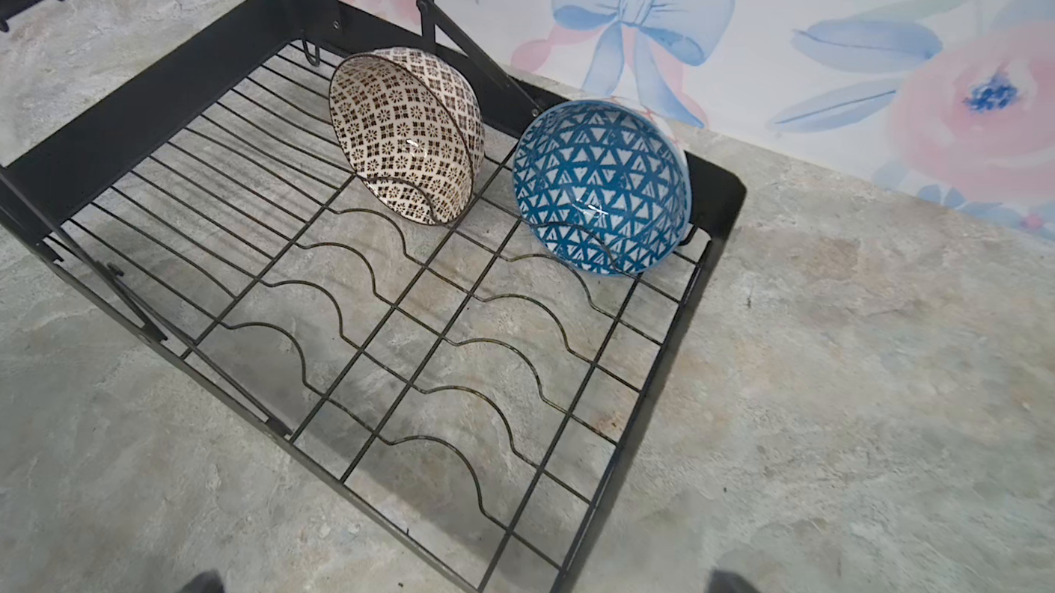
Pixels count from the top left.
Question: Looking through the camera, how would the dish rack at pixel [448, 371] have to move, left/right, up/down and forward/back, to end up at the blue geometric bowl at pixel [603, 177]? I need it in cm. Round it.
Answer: 10 cm to the right, 12 cm up, 1 cm back

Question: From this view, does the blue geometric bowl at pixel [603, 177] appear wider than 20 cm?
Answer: no

